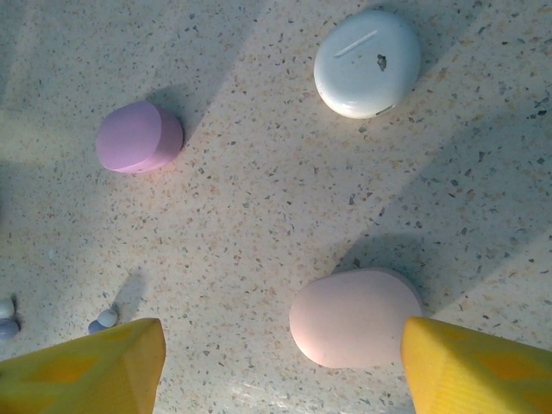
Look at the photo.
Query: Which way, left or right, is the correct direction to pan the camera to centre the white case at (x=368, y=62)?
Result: right
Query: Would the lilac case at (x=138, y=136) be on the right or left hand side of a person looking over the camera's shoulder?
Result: left
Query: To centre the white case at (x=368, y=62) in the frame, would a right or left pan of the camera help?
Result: right
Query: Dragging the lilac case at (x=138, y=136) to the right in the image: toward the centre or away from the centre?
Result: toward the centre
